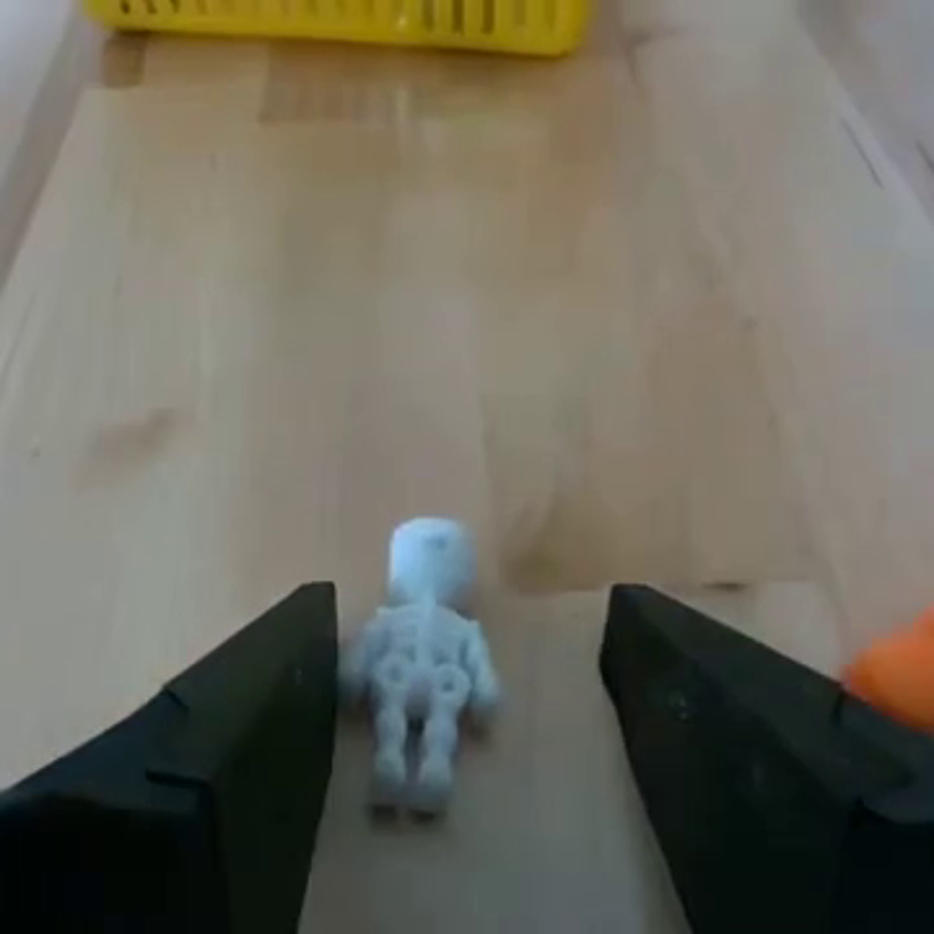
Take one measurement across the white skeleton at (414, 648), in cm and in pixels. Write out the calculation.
Real span ≈ 3.5 cm
Edges: (392, 536), (446, 811)
Span in pixels = sqrt((446 - 392)^2 + (811 - 536)^2) = 280 px
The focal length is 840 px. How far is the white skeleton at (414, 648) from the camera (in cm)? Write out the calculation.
Depth = focal length * real span / span in pixels = 840 * 3.5 / 280 = 10.5 cm
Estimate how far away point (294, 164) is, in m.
0.178
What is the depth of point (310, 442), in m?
0.132
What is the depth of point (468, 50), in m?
0.204
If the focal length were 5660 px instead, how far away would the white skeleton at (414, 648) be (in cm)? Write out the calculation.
Depth = focal length * real span / span in pixels = 5660 * 3.5 / 280 = 70.8 cm
